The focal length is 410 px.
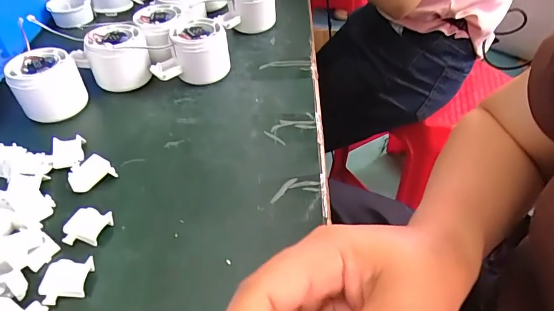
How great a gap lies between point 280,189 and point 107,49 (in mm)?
215

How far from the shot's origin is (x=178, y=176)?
0.35 metres

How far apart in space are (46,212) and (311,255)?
234 mm

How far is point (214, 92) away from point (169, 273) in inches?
8.19

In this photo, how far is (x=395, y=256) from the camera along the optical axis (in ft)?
0.60

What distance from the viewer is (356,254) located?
18.1cm

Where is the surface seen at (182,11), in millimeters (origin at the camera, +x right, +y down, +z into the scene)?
(-103, -158, 451)

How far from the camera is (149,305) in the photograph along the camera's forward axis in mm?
269

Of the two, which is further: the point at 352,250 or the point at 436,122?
the point at 436,122

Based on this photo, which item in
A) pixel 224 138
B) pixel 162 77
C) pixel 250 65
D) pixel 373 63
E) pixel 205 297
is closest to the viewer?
pixel 205 297

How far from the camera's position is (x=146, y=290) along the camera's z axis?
275mm

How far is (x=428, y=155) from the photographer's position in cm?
85.1

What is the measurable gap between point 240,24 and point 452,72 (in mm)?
477

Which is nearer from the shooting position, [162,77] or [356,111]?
[162,77]

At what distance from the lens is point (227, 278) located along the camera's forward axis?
0.28 metres

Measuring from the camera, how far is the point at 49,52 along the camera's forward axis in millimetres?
398

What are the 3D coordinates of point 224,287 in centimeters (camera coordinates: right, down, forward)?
(-3.5, 8.7, 27.4)

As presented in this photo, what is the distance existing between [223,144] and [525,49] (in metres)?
1.65

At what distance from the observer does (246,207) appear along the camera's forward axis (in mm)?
320

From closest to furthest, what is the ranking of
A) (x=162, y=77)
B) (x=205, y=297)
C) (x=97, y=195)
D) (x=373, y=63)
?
(x=205, y=297), (x=97, y=195), (x=162, y=77), (x=373, y=63)

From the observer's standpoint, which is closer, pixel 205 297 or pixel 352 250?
pixel 352 250

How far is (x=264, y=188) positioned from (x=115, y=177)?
124 millimetres

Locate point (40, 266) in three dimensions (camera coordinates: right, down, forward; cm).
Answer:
(-16.2, 7.6, 29.0)
